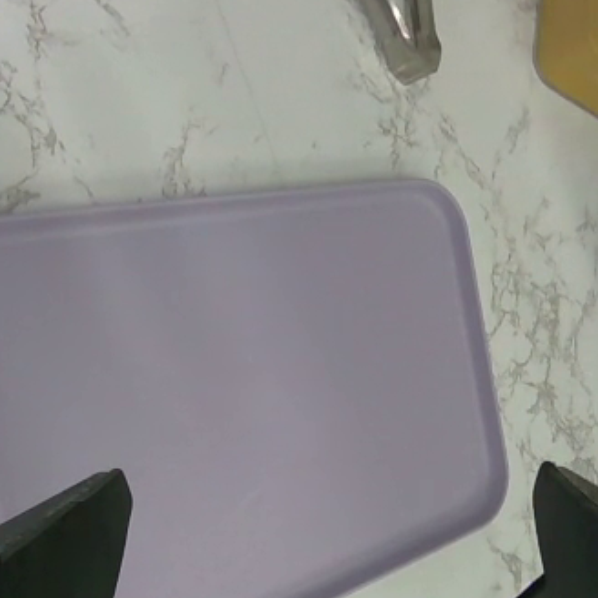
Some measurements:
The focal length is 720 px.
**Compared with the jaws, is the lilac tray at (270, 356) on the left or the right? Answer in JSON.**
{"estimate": "left"}

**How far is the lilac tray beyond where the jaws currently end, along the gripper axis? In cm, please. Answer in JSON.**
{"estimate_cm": 17.7}

